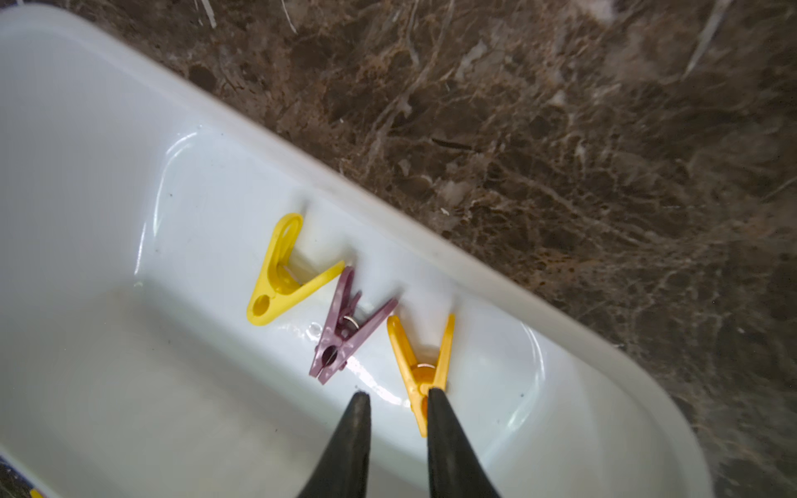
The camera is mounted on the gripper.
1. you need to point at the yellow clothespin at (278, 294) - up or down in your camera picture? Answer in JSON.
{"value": "up"}
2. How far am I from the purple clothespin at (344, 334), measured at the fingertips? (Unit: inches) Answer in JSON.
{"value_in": 1.9}
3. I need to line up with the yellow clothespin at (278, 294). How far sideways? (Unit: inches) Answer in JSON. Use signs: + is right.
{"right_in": -2.2}
